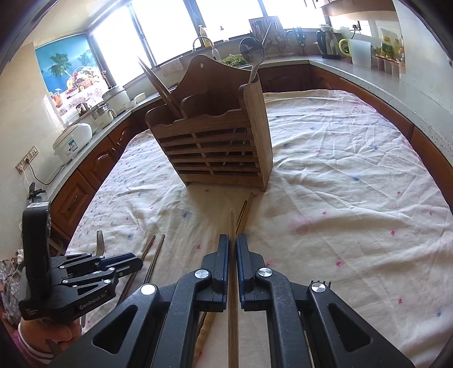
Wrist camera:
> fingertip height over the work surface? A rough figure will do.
About 2 in
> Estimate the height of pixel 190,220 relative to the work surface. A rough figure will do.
About 0 in
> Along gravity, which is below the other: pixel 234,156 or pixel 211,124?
Pixel 234,156
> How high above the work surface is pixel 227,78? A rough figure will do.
About 5 in
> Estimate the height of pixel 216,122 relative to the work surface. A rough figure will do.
About 4 in
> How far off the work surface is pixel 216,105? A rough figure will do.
About 4 in
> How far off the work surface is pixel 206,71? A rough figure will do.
About 6 in
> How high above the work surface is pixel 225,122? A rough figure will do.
About 4 in
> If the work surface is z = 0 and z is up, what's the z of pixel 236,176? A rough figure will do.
About 1 in
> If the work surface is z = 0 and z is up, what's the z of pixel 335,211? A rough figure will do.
About 0 in
